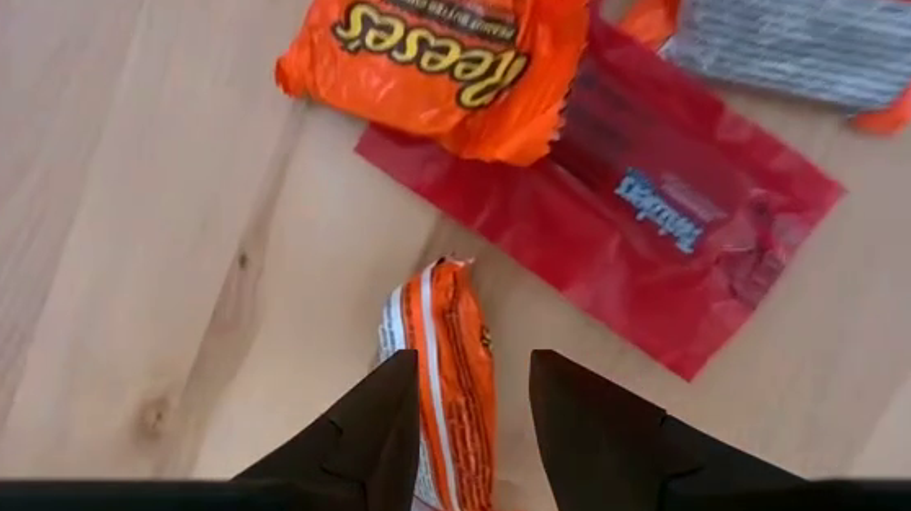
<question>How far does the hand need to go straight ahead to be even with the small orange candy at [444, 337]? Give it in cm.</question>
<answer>roughly 2.5 cm</answer>
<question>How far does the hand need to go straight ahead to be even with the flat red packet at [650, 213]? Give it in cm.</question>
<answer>roughly 3.5 cm</answer>
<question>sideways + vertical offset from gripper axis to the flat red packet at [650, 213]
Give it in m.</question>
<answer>0.047 m right; 0.026 m up</answer>
